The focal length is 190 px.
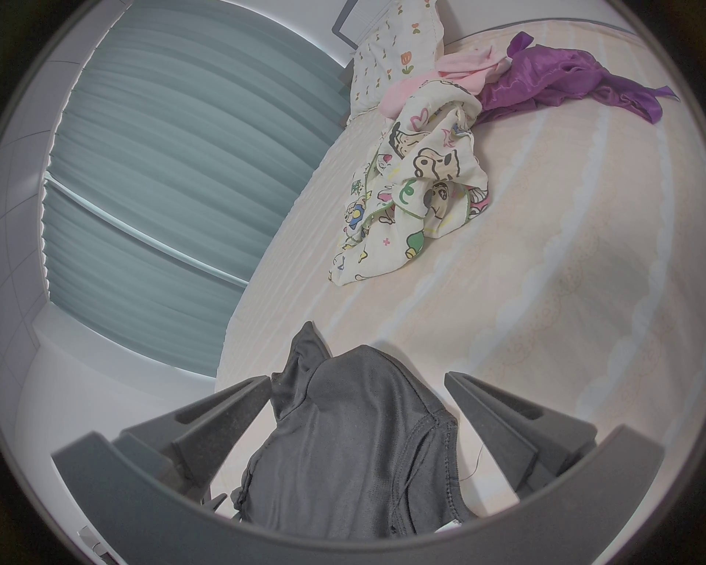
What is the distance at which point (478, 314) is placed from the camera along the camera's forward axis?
0.413 feet

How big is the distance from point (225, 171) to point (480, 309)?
59.86 inches

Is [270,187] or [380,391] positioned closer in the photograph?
[380,391]

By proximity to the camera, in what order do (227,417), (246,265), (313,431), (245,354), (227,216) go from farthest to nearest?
(246,265), (227,216), (245,354), (313,431), (227,417)

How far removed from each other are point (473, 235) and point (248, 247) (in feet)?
5.072

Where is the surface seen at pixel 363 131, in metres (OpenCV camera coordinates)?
(0.042, -0.550, 0.583)

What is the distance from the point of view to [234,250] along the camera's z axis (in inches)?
52.65

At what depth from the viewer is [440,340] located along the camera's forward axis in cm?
14.2

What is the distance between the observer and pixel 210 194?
3.486 ft

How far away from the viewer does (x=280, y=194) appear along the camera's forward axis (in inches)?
49.14

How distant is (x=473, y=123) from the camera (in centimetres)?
17.8

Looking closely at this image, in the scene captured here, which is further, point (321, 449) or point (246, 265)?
point (246, 265)

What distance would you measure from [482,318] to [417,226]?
9.3 cm

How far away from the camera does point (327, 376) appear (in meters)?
0.182

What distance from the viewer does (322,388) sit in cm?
18.7

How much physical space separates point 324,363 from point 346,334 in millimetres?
51

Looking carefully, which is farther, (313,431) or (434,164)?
(313,431)

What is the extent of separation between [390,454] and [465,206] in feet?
0.731

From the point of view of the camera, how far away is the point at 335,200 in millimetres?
469

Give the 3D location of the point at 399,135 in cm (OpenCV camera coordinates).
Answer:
(4.1, -12.9, 14.0)

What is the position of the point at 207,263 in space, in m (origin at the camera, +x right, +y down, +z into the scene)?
(-1.160, -0.152, 1.300)

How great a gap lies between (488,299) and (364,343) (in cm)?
12.9

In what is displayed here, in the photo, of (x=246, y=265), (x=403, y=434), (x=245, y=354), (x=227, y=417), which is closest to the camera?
(x=227, y=417)
